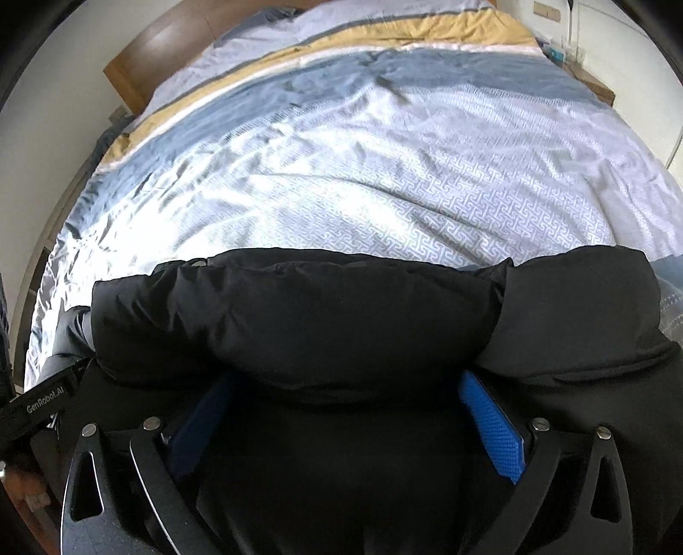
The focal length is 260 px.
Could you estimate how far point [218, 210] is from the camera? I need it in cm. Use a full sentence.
In camera coordinates, point [218, 210] has a depth of 26.6 centimeters.

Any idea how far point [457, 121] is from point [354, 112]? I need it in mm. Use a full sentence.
In the real scene, point [457, 121] and point [354, 112] are separated by 135 millimeters, point to point.

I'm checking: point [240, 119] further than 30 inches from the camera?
nope

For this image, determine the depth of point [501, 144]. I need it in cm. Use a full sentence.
The distance between the lens and point [501, 144] is 21.2 centimeters.

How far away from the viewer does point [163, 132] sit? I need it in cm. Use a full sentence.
The distance from the camera to point [163, 132] is 52.7 centimeters.

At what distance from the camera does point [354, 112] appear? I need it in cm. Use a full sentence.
Point [354, 112] has a depth from the camera of 28.7 centimeters.

